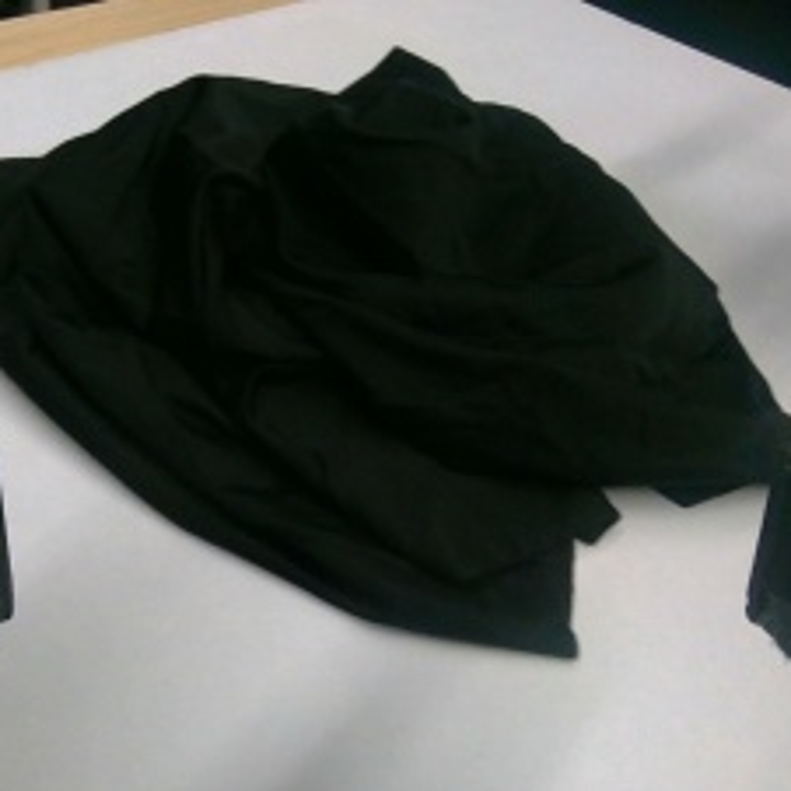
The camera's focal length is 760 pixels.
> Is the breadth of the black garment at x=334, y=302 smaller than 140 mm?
no
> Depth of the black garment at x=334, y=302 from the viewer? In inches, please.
approximately 8.4 in
